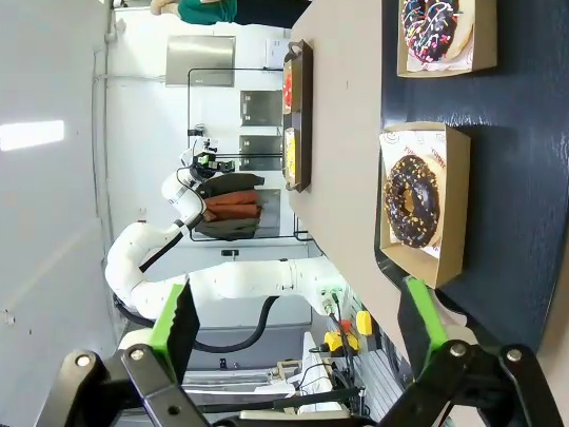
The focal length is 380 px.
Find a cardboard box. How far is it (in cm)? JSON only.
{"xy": [485, 36], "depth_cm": 25.1}
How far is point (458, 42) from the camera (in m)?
0.277
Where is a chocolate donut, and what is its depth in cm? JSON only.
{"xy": [410, 189], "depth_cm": 36.4}
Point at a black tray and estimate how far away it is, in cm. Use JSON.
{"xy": [515, 108], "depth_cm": 25.4}
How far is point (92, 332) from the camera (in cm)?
342.9
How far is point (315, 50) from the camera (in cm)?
87.5
